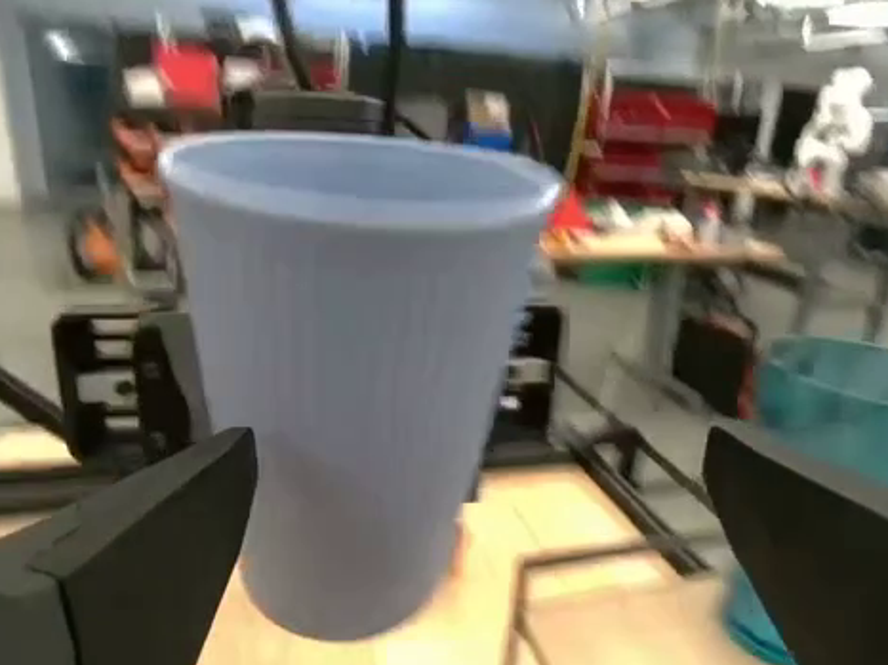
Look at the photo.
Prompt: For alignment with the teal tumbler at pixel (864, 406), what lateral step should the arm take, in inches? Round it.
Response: 7 inches to the right

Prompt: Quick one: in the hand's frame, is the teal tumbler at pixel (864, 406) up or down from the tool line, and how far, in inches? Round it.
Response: 2 inches down

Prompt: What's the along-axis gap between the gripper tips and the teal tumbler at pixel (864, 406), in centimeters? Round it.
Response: 13 centimeters

